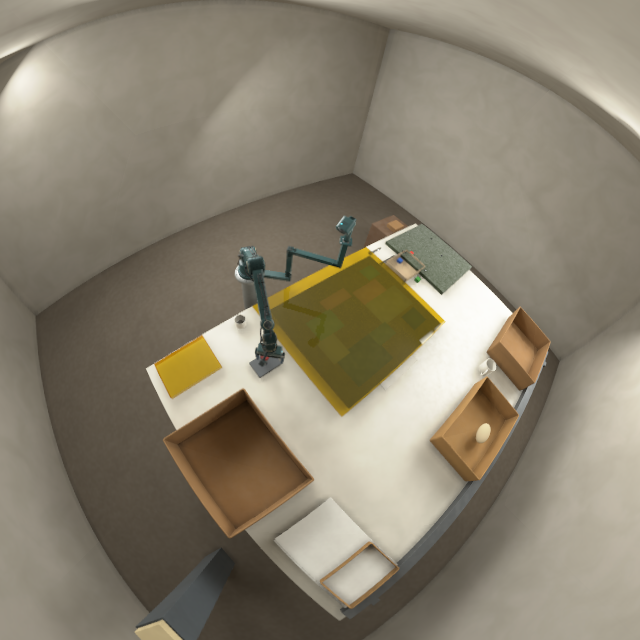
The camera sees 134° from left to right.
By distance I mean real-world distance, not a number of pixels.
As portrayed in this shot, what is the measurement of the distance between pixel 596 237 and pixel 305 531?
144.43 inches

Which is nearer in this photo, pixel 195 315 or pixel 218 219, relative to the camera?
pixel 195 315

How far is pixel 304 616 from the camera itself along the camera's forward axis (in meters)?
1.16

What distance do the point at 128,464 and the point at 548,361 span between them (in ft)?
15.59

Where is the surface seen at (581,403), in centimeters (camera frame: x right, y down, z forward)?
(255.2, 81.5, 170.4)

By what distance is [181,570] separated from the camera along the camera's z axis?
47.89 inches

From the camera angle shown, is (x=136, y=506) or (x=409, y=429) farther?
(x=136, y=506)

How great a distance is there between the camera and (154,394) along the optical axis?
192.5 centimetres

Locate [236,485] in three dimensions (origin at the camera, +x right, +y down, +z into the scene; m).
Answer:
(-0.380, 0.753, 1.048)

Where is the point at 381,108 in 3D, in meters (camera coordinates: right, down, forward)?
(0.895, -3.079, 3.079)

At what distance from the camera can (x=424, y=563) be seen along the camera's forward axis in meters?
1.47

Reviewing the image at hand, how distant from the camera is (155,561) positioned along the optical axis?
120.1 cm

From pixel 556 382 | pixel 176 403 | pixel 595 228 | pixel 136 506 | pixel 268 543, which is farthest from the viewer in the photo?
pixel 556 382

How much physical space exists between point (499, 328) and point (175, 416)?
7.324ft

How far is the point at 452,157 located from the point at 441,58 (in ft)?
4.49

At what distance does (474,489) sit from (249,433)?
1.23 m

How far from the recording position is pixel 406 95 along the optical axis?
2.67 metres

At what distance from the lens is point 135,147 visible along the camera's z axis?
179.7cm

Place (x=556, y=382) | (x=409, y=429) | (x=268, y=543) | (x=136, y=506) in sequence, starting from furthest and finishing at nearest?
1. (x=556, y=382)
2. (x=136, y=506)
3. (x=409, y=429)
4. (x=268, y=543)

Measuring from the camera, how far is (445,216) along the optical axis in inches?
132.58

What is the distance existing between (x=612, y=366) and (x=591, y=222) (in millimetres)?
1524

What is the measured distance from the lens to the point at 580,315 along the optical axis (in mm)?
2305

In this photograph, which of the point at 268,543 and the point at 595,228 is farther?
the point at 595,228
